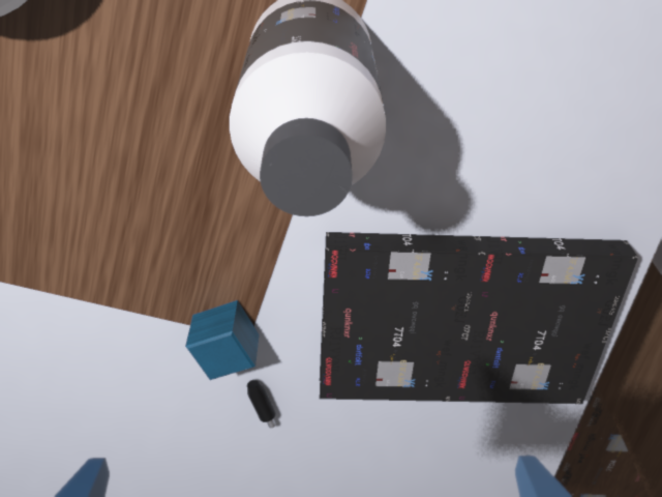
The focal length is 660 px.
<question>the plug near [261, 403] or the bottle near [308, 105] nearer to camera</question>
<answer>The bottle.</answer>
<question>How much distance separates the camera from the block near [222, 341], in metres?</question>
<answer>0.373 metres.</answer>
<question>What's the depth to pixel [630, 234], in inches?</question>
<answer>14.6 inches.</answer>
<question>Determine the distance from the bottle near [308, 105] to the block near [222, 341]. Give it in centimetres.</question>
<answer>19.1 centimetres.</answer>
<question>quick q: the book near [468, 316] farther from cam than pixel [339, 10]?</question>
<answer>Yep.</answer>
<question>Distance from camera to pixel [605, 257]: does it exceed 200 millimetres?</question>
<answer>Yep.</answer>
